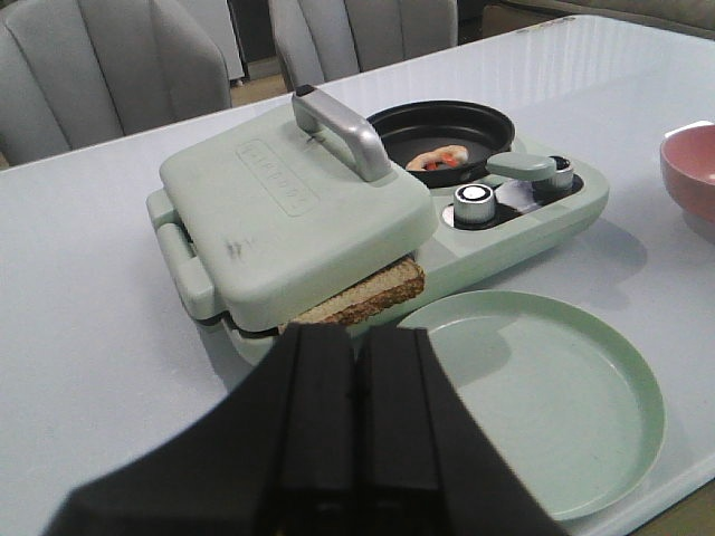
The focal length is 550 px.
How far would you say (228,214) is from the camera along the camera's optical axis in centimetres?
42.3

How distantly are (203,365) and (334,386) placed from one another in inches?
14.55

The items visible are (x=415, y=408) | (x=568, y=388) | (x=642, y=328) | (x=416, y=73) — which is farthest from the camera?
(x=416, y=73)

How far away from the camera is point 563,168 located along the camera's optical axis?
1.545ft

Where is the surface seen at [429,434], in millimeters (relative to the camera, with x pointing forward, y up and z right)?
(81, -28, 10)

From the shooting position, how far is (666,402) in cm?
36.4

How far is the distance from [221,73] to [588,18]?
2.483 feet

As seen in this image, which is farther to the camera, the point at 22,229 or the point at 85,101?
the point at 85,101

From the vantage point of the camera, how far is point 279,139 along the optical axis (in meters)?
0.497

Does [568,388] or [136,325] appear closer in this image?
[568,388]

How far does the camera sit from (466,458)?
0.248 ft

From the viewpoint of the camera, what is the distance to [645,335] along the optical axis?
41.2cm

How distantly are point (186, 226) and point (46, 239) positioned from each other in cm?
28.1

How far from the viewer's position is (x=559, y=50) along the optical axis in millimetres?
948

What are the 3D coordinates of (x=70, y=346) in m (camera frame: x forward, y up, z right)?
(0.473, -0.089, -0.246)

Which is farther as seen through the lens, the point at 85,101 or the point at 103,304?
the point at 85,101

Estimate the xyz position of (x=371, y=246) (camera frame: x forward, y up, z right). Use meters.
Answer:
(0.371, -0.002, 0.009)

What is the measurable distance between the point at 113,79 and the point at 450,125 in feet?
3.035

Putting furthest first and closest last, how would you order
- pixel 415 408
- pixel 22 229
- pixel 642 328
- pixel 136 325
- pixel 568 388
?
pixel 22 229
pixel 136 325
pixel 642 328
pixel 568 388
pixel 415 408

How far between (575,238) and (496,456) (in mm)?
477

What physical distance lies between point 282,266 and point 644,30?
92.6 cm

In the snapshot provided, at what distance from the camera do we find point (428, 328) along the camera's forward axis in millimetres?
425

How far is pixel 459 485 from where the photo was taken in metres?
0.070
